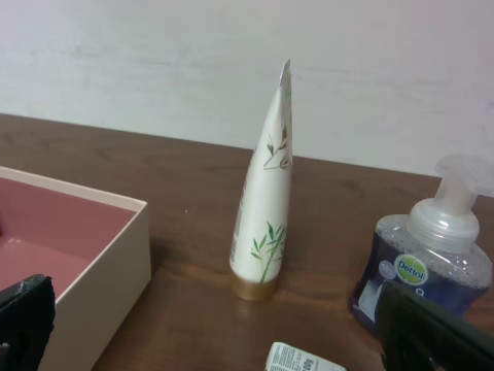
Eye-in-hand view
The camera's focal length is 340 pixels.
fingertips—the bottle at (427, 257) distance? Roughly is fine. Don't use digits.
two hundred nine millimetres
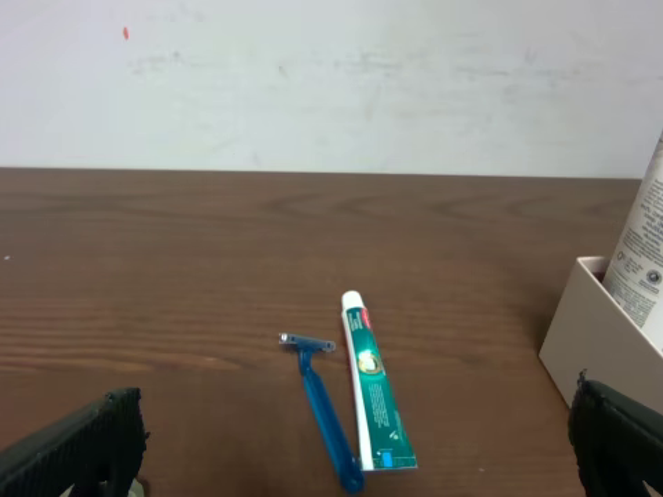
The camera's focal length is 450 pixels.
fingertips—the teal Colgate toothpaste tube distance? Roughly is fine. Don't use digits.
one hundred eighty-eight millimetres
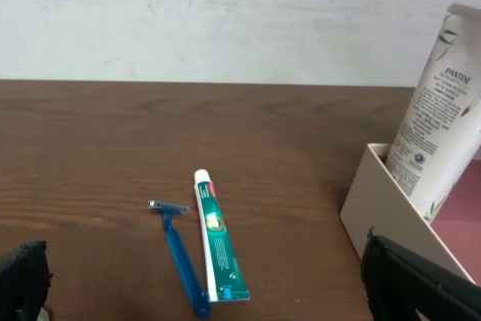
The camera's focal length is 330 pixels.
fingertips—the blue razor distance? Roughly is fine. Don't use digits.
two hundred forty-six millimetres
